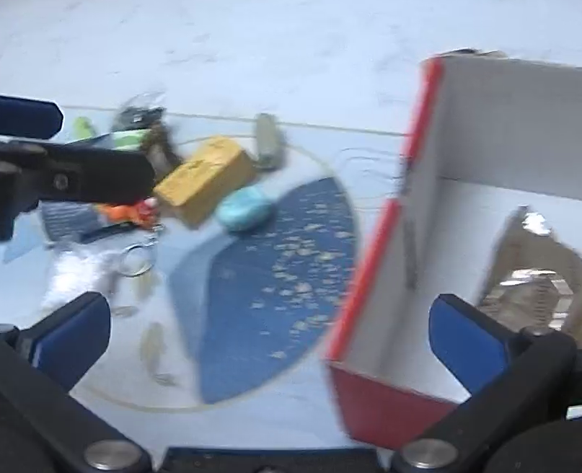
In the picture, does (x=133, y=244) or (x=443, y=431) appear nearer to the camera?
(x=443, y=431)

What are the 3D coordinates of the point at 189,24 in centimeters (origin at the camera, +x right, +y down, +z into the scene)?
(-12.2, -25.3, 60.3)

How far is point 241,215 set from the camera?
37.9 cm

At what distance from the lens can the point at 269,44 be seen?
54.4cm

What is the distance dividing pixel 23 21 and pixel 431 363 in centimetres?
78.9

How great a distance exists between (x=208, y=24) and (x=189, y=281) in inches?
14.11

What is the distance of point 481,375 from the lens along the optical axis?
0.106 m

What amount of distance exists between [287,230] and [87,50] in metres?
0.415

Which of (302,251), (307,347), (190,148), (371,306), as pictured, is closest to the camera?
(371,306)

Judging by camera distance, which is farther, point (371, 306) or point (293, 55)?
point (293, 55)

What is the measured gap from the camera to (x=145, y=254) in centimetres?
39.6

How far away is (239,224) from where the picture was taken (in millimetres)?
380

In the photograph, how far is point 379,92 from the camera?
461 millimetres

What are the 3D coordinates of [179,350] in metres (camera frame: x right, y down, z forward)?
(-0.072, 0.075, 0.340)

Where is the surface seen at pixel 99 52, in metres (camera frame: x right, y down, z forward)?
(-0.239, -0.225, 0.610)

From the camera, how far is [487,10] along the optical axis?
514mm

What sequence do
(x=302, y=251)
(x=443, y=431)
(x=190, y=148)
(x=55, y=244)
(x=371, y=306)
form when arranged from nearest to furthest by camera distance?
(x=443, y=431)
(x=371, y=306)
(x=302, y=251)
(x=55, y=244)
(x=190, y=148)

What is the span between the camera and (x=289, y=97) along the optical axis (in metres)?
0.479

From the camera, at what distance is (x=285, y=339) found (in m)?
0.333

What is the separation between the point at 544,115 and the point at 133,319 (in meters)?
0.306

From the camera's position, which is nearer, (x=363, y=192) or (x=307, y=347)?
(x=307, y=347)

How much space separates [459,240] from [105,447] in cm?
32.2

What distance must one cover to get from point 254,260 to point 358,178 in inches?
4.01
